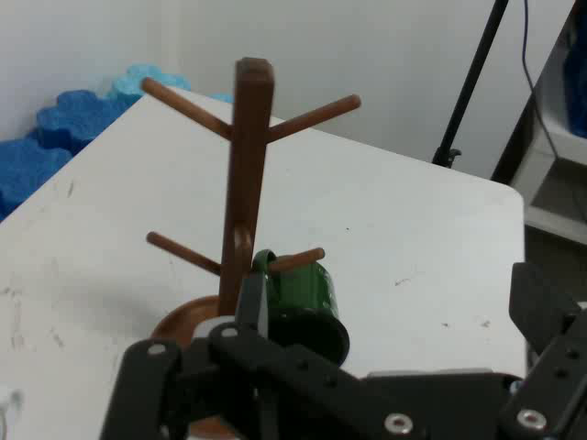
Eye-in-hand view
the green mug at pixel [307, 298] distance from lens ... 42.9 centimetres
distant one of the spot at pixel [36, 175], the mug tree at pixel [247, 182] ... The spot at pixel [36, 175]
farther item, the spot at pixel [354, 325] vs the spot at pixel [26, 58] ... The spot at pixel [26, 58]
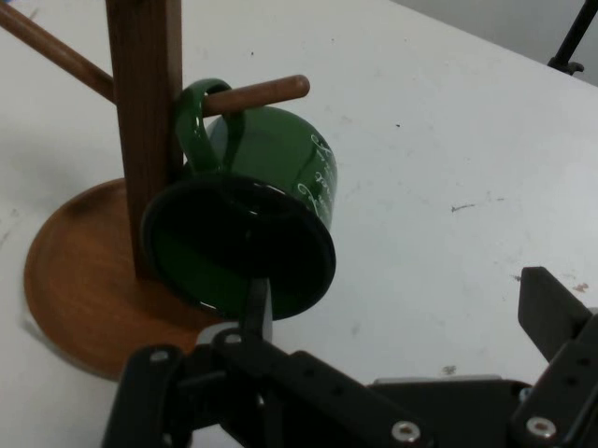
the spot at pixel [560, 90] distance from lens ... 57.0 centimetres
distant one of the spot at pixel [55, 54], the green mug at pixel [247, 232] ... The green mug at pixel [247, 232]
farther item, the spot at pixel [135, 291] vs the spot at pixel [173, 14] ... The spot at pixel [135, 291]
